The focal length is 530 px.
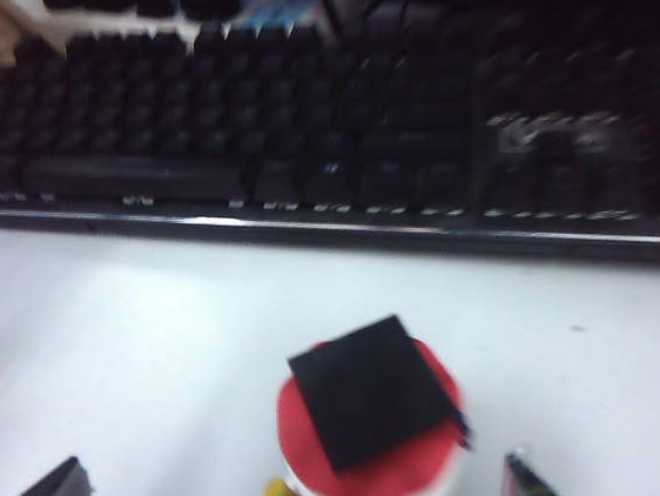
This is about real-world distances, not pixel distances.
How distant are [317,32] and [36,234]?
0.18m

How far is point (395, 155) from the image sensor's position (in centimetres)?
23.3

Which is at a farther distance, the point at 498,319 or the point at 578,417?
the point at 498,319

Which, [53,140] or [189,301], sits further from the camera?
[53,140]

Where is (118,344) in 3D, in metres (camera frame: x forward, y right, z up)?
(0.230, -0.090, -0.041)

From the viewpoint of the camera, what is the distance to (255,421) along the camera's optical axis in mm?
199

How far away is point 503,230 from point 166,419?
15.2cm

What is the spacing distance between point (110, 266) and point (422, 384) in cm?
18.0

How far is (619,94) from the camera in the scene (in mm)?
234

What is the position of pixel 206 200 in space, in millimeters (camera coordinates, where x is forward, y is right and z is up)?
(250, -58, 22)

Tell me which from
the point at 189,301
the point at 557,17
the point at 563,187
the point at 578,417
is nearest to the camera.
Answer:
the point at 578,417

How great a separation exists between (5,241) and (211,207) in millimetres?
120

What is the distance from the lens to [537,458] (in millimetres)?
178

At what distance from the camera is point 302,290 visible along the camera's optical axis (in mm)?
240

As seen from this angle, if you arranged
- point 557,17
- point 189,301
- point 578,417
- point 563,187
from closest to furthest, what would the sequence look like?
1. point 578,417
2. point 563,187
3. point 189,301
4. point 557,17

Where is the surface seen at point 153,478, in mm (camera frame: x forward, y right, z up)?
(189, -62, -81)

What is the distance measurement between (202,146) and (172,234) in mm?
47

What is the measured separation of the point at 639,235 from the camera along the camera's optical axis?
0.21 m

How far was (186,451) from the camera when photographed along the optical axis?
0.637 ft

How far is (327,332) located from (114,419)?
88mm

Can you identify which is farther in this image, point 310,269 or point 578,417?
point 310,269

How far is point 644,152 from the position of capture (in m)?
0.21

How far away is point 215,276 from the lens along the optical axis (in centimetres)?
25.1
